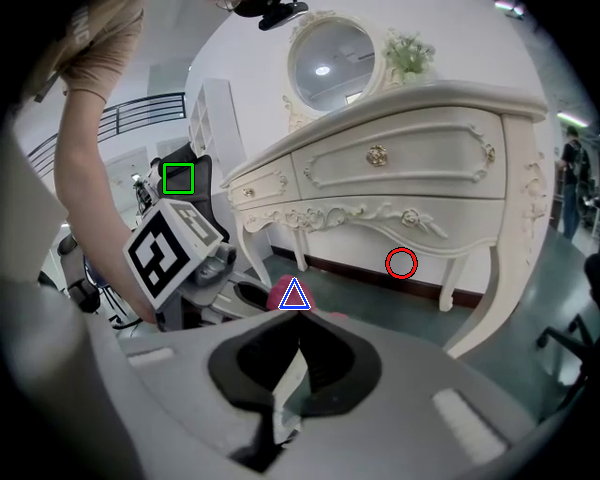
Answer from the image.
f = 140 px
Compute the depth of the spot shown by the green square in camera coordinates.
77.2 cm
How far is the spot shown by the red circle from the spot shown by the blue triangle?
72.1 cm
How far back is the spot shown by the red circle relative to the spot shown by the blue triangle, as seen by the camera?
48.4 cm
